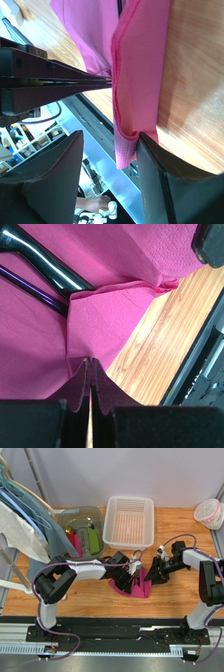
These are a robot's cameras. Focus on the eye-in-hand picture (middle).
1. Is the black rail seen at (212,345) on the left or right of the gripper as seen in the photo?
right
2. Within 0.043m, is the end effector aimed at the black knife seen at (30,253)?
no
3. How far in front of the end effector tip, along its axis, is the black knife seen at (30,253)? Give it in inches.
1
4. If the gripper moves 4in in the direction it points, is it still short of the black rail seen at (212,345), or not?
no
